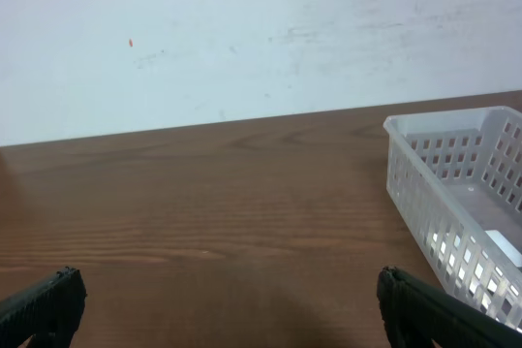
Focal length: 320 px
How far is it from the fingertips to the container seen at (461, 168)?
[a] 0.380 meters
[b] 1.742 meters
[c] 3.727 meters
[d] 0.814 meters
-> a
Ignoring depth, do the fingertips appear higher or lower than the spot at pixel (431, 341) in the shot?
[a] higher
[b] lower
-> a
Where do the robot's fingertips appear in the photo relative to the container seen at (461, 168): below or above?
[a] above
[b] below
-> b
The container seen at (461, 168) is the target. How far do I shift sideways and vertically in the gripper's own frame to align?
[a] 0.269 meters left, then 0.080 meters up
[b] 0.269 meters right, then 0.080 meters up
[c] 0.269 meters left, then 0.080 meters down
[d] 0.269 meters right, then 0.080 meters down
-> d
